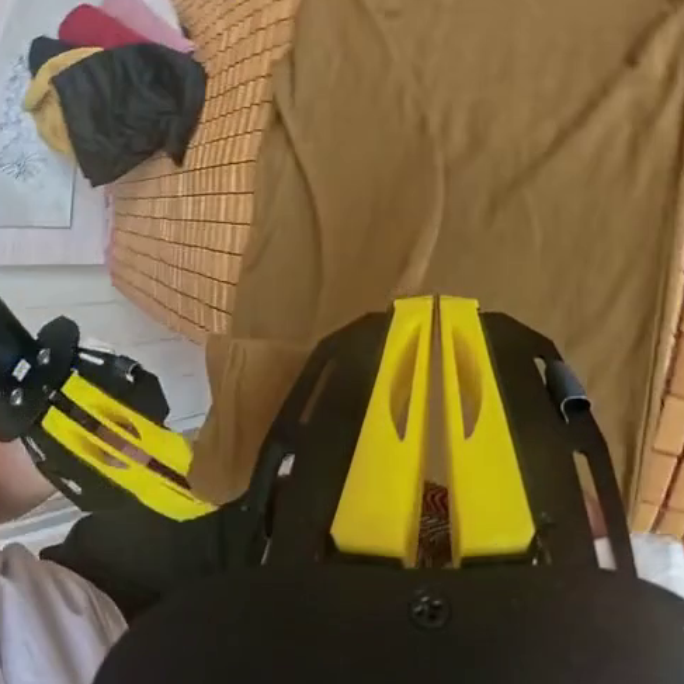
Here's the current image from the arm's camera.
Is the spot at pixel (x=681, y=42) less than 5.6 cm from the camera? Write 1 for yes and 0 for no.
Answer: 0
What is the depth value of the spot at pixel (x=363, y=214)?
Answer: 32.4 cm
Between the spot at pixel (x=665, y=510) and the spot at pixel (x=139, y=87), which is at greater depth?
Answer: The spot at pixel (x=139, y=87)
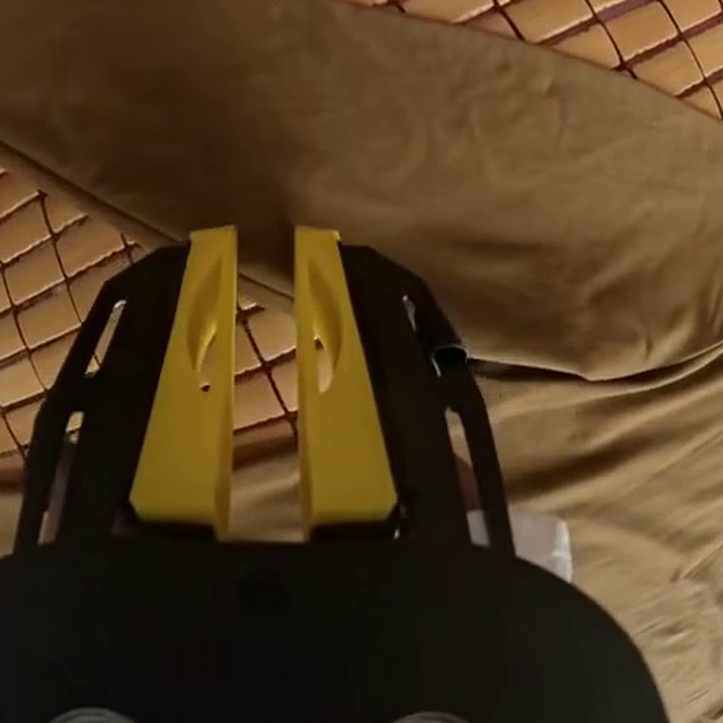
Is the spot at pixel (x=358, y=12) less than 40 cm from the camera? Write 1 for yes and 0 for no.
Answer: 1
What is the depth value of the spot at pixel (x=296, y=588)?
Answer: 5.3 cm
